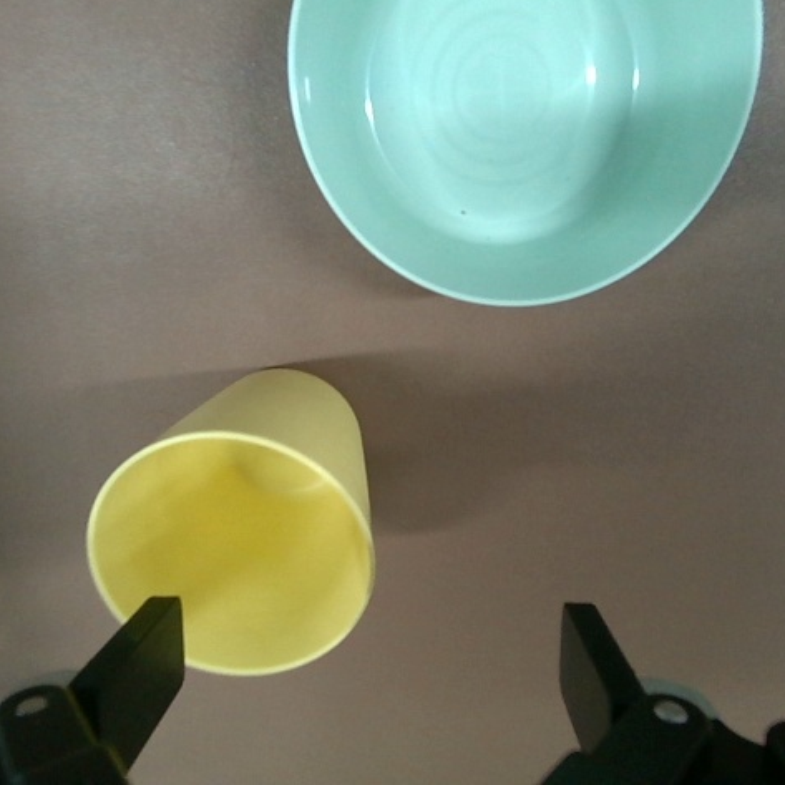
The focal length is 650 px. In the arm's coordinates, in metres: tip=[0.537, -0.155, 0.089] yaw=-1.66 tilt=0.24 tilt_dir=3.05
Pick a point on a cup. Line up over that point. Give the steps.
Cup: pixel (234, 530)
Where the gripper would land: (376, 593)
Error right in the image: about -0.054 m
Error up in the image: about -0.008 m, after correcting for the viewing angle (in raw pixels, the point is above the landing spot)
Image right, in the arm's axes = (cos(yaw), sin(yaw)) = (cos(-1.66), sin(-1.66)) = (-0.089, -0.996)
Image up, in the arm's axes = (-sin(yaw), cos(yaw)) = (0.996, -0.089)
Move = error right * image right + error up * image up = -0.054 * (-0.089, -0.996) + (-0.008) * (0.996, -0.089) = (-0.003, 0.054) m
New position = tip + move = (0.537, -0.155) + (-0.003, 0.054) = (0.534, -0.101) m
Distance to move = sqrt((-0.003)^2 + 0.054^2) = 0.054 m
Lined up before the move (within 0.02 m)? 0.054 >= 0.02, so no
